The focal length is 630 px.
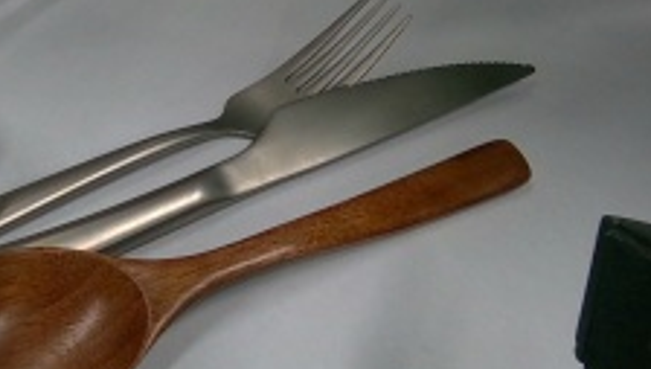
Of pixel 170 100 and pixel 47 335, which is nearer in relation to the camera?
pixel 47 335

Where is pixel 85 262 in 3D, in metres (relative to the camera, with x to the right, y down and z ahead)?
(-0.053, 0.017, 0.132)

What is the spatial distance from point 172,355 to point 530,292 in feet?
0.30

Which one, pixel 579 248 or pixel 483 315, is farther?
pixel 579 248

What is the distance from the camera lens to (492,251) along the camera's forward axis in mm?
179

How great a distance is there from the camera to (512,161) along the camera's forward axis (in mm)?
193

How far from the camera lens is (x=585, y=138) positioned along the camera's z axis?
0.22 meters

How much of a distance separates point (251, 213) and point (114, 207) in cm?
3.6

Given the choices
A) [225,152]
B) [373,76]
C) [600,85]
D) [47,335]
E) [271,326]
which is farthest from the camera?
[600,85]

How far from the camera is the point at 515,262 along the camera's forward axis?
0.18m

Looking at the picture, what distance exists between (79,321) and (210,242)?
41mm

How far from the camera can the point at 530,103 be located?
0.23 m

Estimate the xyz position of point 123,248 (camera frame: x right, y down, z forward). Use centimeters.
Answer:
(-4.9, 1.6, 14.8)

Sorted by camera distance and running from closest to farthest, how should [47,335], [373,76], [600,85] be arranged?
1. [47,335]
2. [373,76]
3. [600,85]

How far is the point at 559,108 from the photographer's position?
22.8cm

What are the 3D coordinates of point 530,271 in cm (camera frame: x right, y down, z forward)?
(5.3, 2.3, 17.7)

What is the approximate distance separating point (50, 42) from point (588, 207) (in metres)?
0.17

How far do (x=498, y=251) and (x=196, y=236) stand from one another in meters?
0.08

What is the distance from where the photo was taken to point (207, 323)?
0.14m

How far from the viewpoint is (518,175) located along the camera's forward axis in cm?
19.1

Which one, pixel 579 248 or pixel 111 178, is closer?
pixel 111 178

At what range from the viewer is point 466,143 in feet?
0.68
